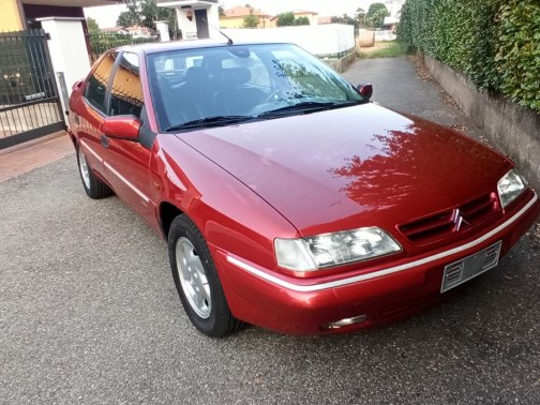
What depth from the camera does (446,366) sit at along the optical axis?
2.30 m

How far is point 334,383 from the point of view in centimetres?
229

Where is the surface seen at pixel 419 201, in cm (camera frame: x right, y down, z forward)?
(69, 0, 214)

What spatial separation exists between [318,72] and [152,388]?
264 centimetres

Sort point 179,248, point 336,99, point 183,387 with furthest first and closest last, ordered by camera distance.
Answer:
point 336,99 → point 179,248 → point 183,387

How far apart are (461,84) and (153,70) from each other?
707 centimetres

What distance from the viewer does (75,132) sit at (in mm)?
5067

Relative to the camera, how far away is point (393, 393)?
2.18 metres

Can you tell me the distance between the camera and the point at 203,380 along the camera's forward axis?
238 cm

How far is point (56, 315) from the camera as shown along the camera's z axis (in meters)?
3.11

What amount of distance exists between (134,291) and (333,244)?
1.83 m

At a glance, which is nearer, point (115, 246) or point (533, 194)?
point (533, 194)

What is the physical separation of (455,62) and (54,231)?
7528mm

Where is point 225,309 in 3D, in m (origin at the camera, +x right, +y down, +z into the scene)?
(-0.23, 0.55, 2.42)

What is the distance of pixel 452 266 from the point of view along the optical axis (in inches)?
83.9

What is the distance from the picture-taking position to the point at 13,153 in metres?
8.08

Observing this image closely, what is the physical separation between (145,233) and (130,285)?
36.2 inches

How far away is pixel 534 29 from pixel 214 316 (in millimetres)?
3654

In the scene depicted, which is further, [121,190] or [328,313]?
[121,190]

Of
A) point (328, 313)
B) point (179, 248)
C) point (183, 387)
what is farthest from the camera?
point (179, 248)

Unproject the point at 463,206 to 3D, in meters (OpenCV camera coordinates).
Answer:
(0.92, 0.02, 2.21)

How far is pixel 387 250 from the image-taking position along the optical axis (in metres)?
2.03

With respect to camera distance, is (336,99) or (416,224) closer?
(416,224)
